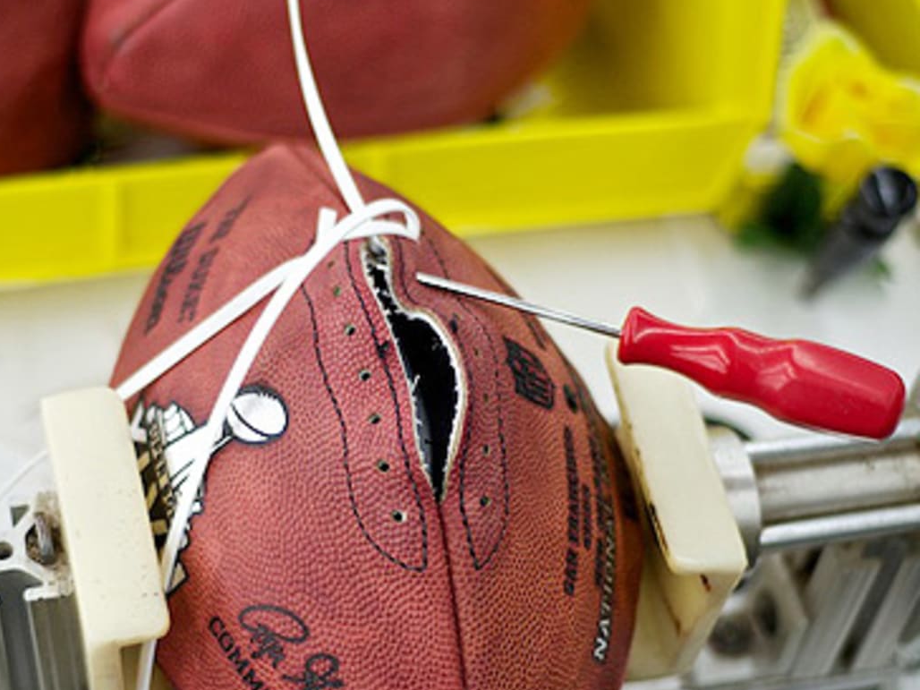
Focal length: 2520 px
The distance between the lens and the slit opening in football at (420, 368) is 87.4 cm.
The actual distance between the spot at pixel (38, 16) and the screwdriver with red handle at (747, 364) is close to 42.4 cm.
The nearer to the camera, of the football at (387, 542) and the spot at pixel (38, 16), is the football at (387, 542).
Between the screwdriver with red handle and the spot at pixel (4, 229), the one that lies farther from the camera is the spot at pixel (4, 229).
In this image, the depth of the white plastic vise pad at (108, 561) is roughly 86.4 cm.
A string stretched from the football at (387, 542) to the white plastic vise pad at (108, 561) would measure 9.6 cm.
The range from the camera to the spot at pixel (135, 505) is 87.4 cm.
